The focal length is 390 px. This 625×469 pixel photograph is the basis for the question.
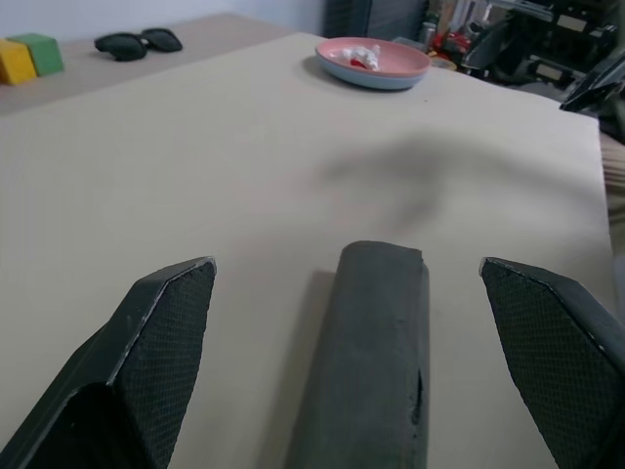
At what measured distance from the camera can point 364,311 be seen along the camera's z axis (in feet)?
0.68

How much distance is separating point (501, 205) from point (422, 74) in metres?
0.31

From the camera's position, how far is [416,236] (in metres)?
0.32

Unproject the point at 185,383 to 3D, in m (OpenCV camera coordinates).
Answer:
(-0.026, 0.030, 0.079)

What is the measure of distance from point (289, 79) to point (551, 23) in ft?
1.27

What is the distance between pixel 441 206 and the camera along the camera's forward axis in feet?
1.17

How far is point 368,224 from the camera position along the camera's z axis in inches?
12.70

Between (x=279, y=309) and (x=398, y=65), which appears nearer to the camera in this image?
(x=279, y=309)

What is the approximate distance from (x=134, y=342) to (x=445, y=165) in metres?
0.41

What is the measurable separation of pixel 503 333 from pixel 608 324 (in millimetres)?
29

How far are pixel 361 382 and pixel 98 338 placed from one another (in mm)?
134

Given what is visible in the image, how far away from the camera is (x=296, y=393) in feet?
0.66

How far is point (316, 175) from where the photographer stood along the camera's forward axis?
0.37 metres

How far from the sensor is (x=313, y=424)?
0.533 feet

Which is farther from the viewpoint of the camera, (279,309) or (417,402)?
(279,309)

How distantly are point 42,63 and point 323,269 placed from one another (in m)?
0.47

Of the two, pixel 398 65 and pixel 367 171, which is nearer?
pixel 367 171

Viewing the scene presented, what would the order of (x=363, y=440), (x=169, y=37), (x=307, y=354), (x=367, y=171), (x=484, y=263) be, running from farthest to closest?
1. (x=169, y=37)
2. (x=367, y=171)
3. (x=307, y=354)
4. (x=363, y=440)
5. (x=484, y=263)

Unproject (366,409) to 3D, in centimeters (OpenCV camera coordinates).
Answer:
(2.3, 7.4, 16.3)

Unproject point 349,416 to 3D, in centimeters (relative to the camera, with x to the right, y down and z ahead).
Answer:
(1.5, 7.6, 16.1)

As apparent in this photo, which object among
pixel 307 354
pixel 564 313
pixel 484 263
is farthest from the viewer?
pixel 307 354

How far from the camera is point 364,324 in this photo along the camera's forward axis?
0.20 meters

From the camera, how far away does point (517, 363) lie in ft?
0.28
